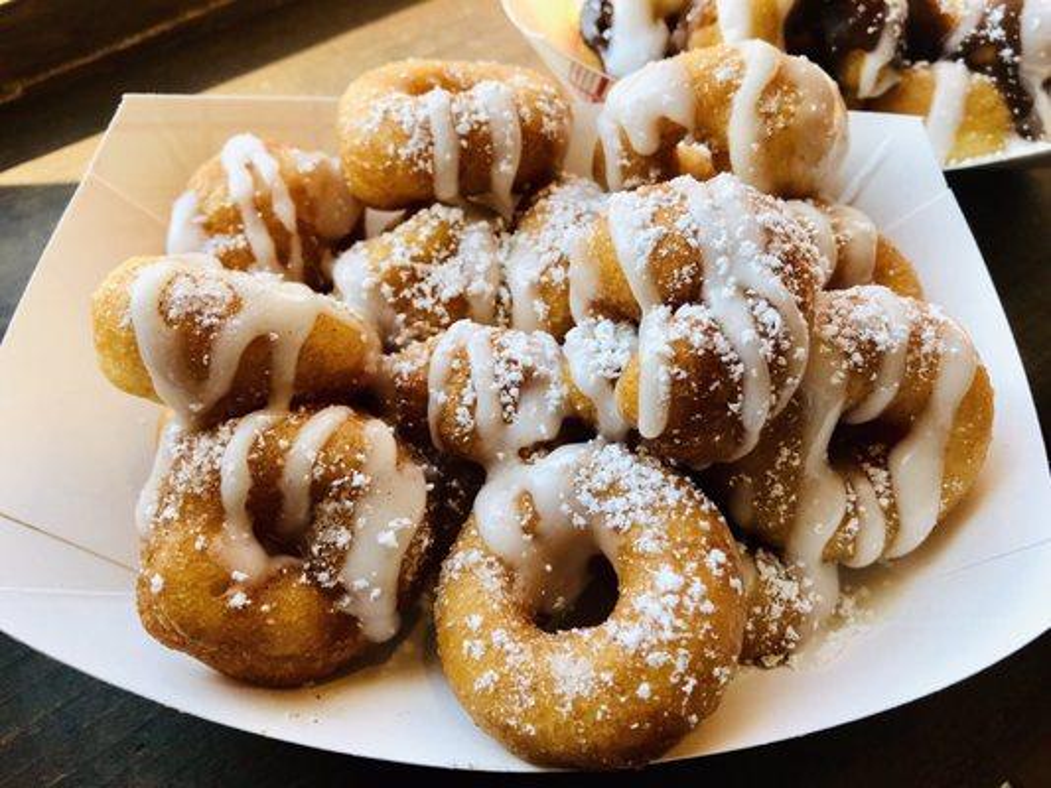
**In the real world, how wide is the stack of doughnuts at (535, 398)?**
14.8 cm

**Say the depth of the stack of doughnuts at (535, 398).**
29.0 cm

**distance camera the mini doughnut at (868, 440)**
29.9 cm

